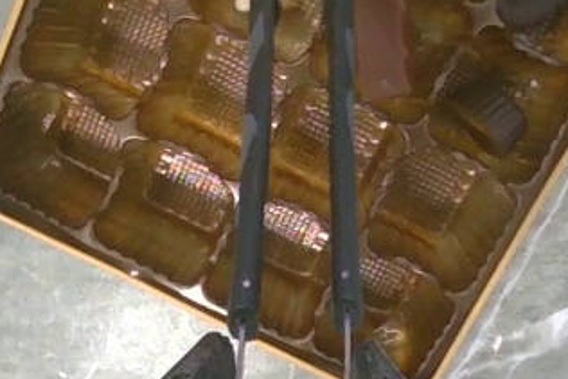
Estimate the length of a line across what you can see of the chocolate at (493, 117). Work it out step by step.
Actual size ≈ 2.7 cm
Endpoints: (465, 84), (517, 144)
Apparent size = √((517 - 465)² + (144 - 84)²) = 79 px
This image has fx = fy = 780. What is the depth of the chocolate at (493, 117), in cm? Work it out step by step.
Distance from the camera = focal length × actual size / apparent size = 780 × 2.7 / 79 = 26.7 cm
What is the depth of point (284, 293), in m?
0.277
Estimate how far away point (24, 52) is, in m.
0.253
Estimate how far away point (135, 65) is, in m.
0.262
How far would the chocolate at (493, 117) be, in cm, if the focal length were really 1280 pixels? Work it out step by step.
Distance from the camera = focal length × actual size / apparent size = 1280 × 2.7 / 79 = 43.7 cm
